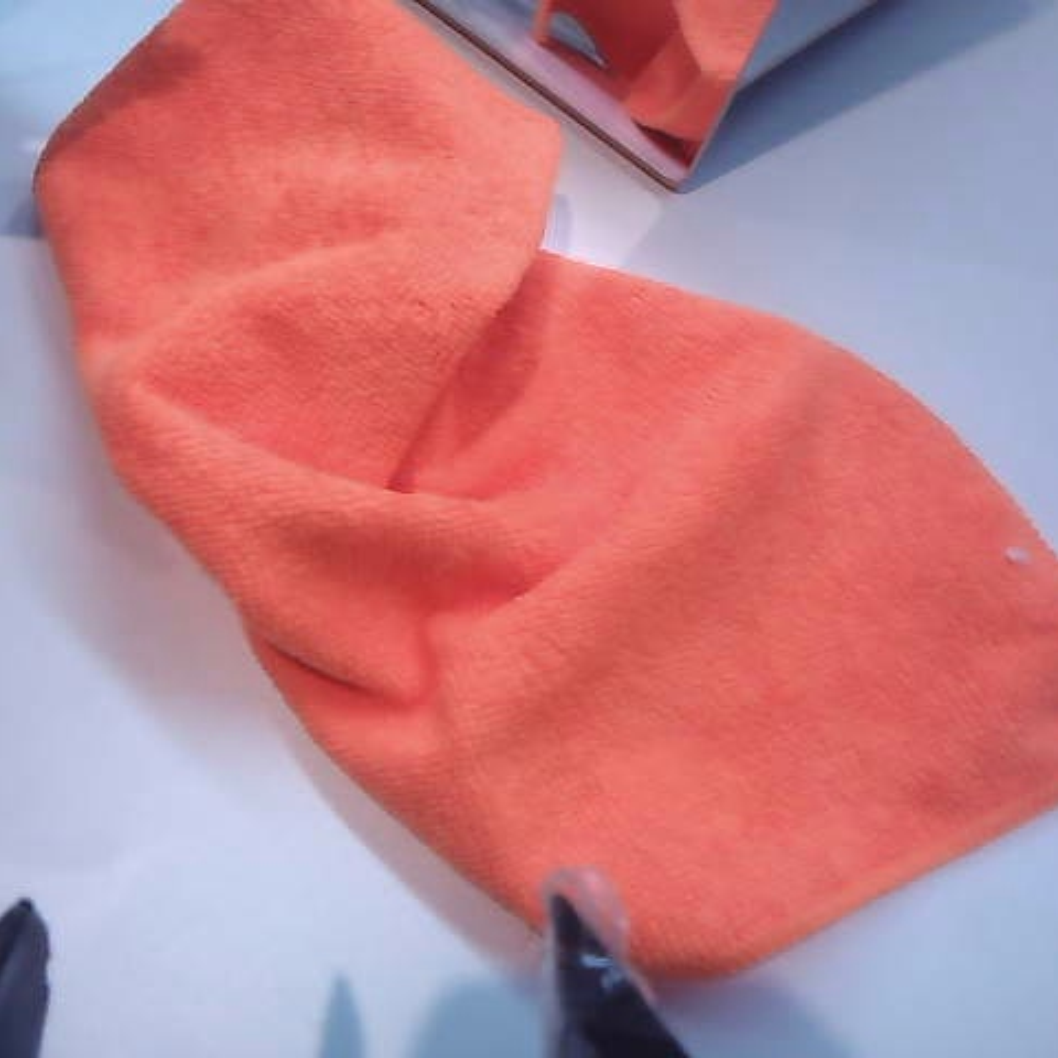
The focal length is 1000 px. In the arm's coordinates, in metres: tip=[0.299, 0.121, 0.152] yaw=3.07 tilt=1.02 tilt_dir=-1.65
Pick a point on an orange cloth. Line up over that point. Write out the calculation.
Orange cloth: pixel (616, 574)
Spot straight below the gripper: (346, 982)
Gap right in the picture ≈ 0.053 m
Gap up in the picture ≈ 0.076 m
Picture right, in the arm's axes = (cos(yaw), sin(yaw)) = (cos(3.07), sin(3.07)) = (-0.997, 0.072)
Picture up, in the arm's axes = (-sin(yaw), cos(yaw)) = (-0.072, -0.997)
Move = gap right × picture right + gap up × picture up = 0.053 × (-0.997, 0.072) + 0.076 × (-0.072, -0.997) = (-0.058, -0.072) m
Goal = tip + move = (0.299, 0.121) + (-0.058, -0.072) = (0.241, 0.049) m
Length of the move = √((-0.058)² + (-0.072)²) = 0.092 m
Lined up before moving (within 0.02 m)? 0.092 ≥ 0.02, so no
